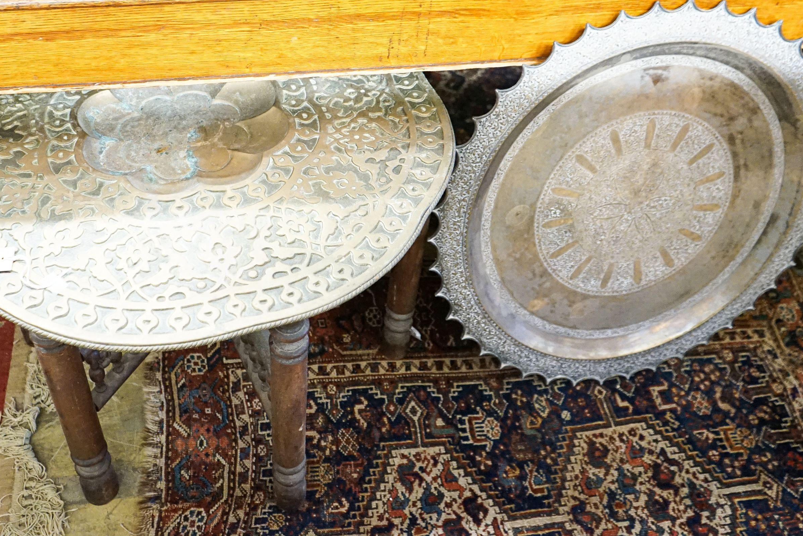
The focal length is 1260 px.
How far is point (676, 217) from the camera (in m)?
1.62
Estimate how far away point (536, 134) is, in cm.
148.9
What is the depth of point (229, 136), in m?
1.42
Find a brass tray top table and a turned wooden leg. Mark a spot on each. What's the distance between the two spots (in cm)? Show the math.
Brass tray top table: pixel (174, 227), depth: about 131.4 cm
Turned wooden leg: pixel (287, 411), depth: about 143.7 cm
Gap across the image: about 23.4 cm
Depth gap = 143.7 - 131.4 = 12.3 cm
Straight-line distance = sqrt(gap across the image^2 + depth gap^2) = sqrt(23.4^2 + 12.3^2) = 26.4 cm
